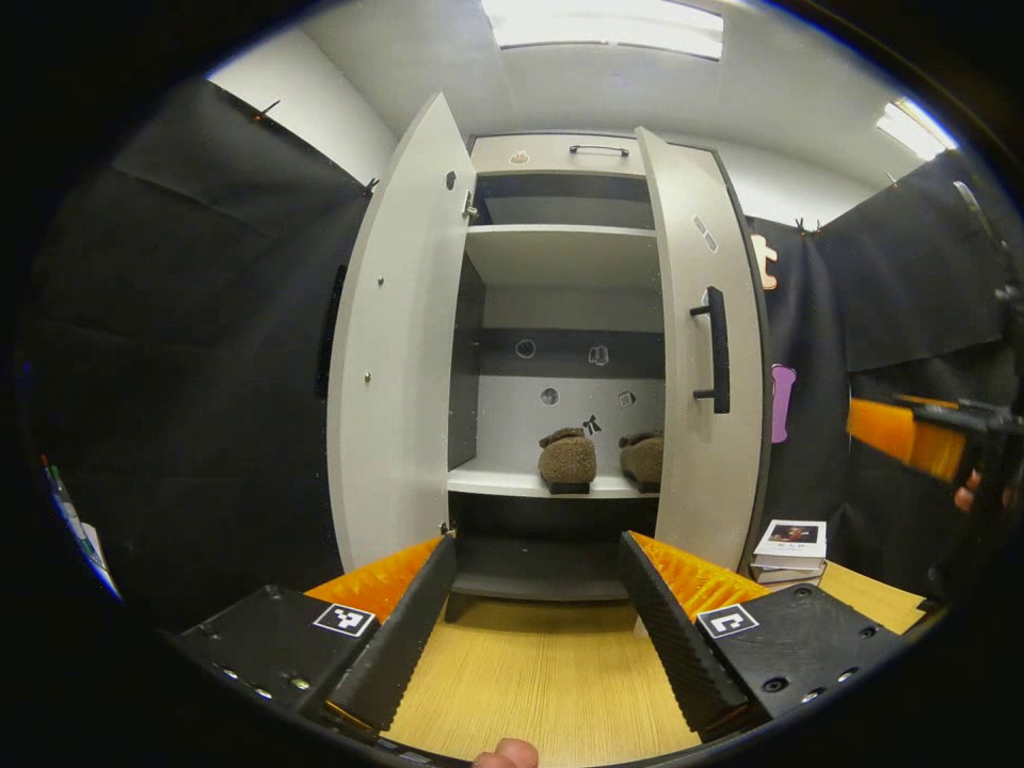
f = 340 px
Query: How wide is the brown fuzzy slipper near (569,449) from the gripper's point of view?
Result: roughly 77 mm
